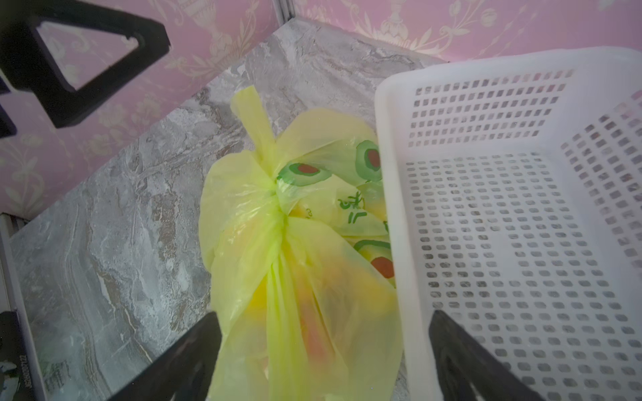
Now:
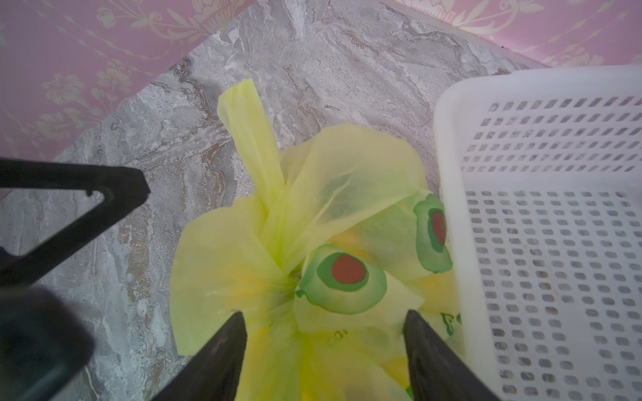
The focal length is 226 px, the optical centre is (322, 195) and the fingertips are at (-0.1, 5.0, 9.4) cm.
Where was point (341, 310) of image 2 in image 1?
[302, 184]
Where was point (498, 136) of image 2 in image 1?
[429, 114]
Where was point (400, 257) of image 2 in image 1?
[345, 170]
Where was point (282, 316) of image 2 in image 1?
[272, 202]
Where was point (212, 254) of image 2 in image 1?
[231, 175]
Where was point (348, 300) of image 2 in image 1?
[306, 179]
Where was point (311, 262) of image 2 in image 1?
[286, 165]
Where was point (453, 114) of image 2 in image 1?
[387, 97]
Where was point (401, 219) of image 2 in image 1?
[346, 150]
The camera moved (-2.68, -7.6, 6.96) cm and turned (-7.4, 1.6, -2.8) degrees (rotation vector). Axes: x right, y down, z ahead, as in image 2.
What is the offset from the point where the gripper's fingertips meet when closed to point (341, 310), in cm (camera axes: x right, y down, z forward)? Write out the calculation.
Match in image 1: (302, 184)
Lens distortion: small
Corrected for the turn = (302, 184) rotated by (7.4, -1.6, 2.8) degrees = (297, 153)
Shift in y = 153 - 310 = -157 px
Pixels from centre = 153 - 195 = -42 px
Depth = (focal length × move down - pixels from centre × move ahead) / shift = (226 × (-7.6) - (-42) × 6.96) / (-157) = (-1717.6 - (-292.32)) / (-157) = -1425.28 / (-157) = 9.1 cm
Right of the camera ≈ 0.8 cm
Down from the camera ≈ 4.4 cm
From the fingertips = (right, down, depth) - fingertips = (0.8, 4.4, 9.1) - (-0.1, 5.0, 9.4) = (0.9, -0.6, -0.3) cm
Between the fingers? yes
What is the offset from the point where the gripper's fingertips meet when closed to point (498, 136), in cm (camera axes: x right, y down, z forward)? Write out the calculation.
Match in image 1: (429, 114)
Lens distortion: small
Corrected for the turn = (429, 114) rotated by (7.4, -1.6, 2.8) degrees = (432, 86)
Shift in x = 432 - 498 = -66 px
Pixels from centre = 432 - 322 = 110 px
Depth = (focal length × move right - pixels from centre × move ahead) / shift = (226 × (-2.68) - 110 × 6.96) / (-66) = (-605.68 - 765.6) / (-66) = -1371.28 / (-66) = 20.8 cm
Right of the camera ≈ 16.2 cm
Down from the camera ≈ -5.1 cm
From the fingertips = (right, down, depth) - fingertips = (16.2, -5.1, 20.8) - (-0.1, 5.0, 9.4) = (16.3, -10.1, 11.4) cm
Between the fingers? no
